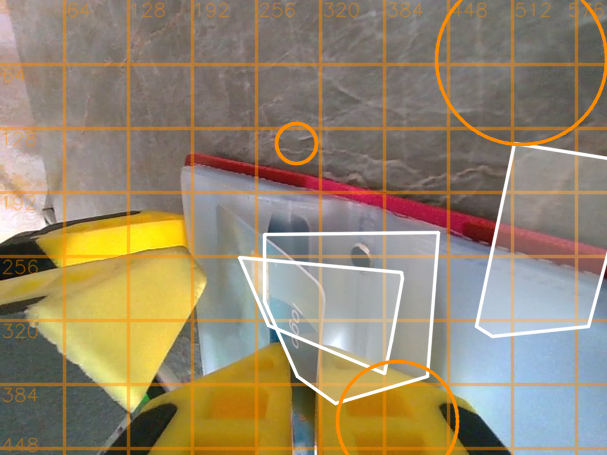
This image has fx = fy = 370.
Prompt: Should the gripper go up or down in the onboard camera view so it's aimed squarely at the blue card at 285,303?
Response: up

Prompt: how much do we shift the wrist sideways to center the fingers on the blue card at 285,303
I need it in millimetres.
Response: left: 5

